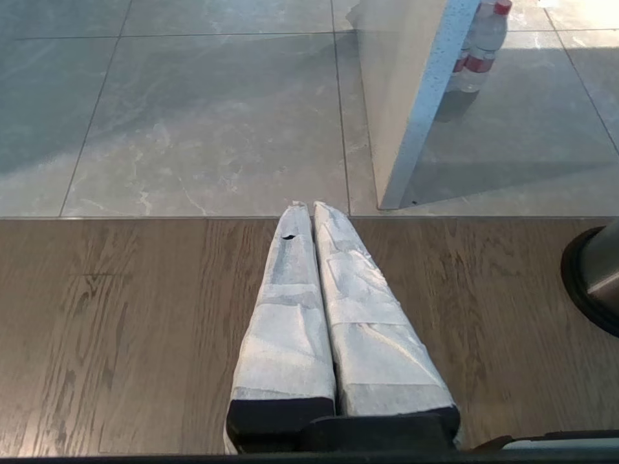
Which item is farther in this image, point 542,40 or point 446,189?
point 542,40

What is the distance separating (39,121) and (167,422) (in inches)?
31.68

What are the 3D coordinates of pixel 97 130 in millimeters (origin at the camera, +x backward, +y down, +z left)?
(-980, -246, 516)

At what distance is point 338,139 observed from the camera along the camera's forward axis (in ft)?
3.264

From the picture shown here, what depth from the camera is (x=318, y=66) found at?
1133mm

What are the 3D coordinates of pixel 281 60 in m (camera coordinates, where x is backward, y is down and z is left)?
(-1.142, -0.464, 0.082)

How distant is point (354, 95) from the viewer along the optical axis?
1077mm

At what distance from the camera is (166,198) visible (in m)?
0.883

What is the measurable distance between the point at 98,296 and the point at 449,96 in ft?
3.061

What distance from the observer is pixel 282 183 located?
92.0 cm

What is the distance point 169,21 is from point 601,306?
1.279m

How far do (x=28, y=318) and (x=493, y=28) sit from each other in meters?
1.113

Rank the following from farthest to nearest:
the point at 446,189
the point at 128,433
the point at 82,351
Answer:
the point at 446,189, the point at 82,351, the point at 128,433

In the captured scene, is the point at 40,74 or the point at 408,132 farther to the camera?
the point at 40,74

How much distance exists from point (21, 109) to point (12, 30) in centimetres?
36.8

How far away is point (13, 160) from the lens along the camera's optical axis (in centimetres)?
91.9

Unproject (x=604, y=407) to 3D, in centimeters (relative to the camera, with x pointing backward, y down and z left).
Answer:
(-71.8, 28.5, -47.5)

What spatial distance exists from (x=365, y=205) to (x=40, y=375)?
0.688 m

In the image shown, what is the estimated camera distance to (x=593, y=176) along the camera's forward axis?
97.0 centimetres

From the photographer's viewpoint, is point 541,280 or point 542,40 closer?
point 541,280

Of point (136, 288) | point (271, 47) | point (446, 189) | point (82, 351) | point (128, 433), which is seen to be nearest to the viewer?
point (128, 433)

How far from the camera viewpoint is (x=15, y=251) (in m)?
0.797

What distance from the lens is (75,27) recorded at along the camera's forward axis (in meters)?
1.195
